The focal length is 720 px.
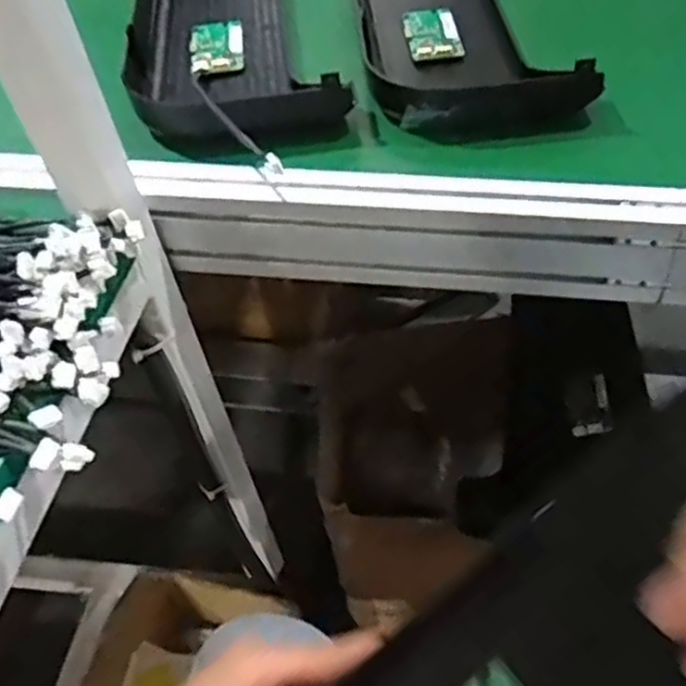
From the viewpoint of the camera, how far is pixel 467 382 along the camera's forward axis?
3.427 ft

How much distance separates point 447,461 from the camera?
1.154 m

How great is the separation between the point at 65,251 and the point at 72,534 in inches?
37.26

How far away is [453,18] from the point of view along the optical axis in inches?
27.48

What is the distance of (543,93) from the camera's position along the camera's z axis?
0.566 m

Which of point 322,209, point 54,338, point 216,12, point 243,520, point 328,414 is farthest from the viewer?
point 328,414

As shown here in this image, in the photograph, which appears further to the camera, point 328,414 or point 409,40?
point 328,414

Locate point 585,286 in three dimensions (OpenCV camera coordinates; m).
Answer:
(0.192, -0.044, 0.549)

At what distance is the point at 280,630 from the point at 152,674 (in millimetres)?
529

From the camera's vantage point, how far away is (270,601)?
39.00 inches

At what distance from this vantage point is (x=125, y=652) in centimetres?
100.6

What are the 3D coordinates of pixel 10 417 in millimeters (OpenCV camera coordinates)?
(-192, 44, 438)

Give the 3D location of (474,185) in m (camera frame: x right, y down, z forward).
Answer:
(0.102, -0.120, 0.542)

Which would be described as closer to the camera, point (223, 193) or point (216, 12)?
point (223, 193)

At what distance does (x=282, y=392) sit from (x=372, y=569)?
0.482 metres

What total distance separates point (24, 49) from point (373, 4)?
1.365 feet

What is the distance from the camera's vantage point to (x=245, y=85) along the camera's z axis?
0.670 meters

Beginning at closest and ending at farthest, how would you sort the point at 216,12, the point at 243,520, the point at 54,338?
the point at 54,338 < the point at 216,12 < the point at 243,520

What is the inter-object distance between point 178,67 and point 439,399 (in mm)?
596

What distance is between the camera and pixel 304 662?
0.351m

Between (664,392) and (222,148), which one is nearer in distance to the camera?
(222,148)

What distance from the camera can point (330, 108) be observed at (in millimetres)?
579

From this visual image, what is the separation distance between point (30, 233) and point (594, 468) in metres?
0.770
